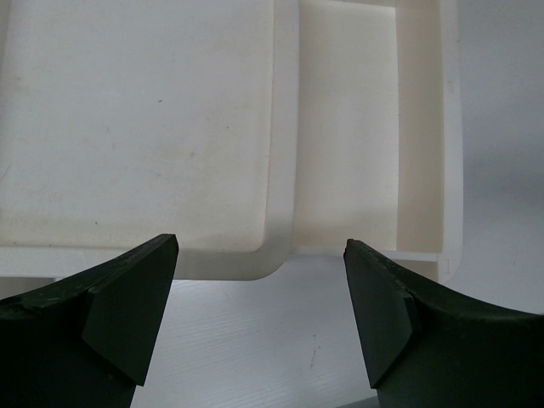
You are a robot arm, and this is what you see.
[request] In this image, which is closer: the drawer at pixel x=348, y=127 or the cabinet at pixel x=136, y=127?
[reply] the cabinet
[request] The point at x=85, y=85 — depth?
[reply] 0.199 metres
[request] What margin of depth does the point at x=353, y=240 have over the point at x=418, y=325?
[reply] 0.066 metres
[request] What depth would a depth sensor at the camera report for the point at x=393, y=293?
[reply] 0.089 metres
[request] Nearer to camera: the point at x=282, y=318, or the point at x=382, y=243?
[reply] the point at x=382, y=243
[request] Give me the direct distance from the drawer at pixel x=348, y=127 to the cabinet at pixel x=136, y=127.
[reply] 0.172 metres
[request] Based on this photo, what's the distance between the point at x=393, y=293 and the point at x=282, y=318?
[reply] 0.346 metres
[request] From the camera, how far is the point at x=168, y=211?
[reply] 0.190 metres
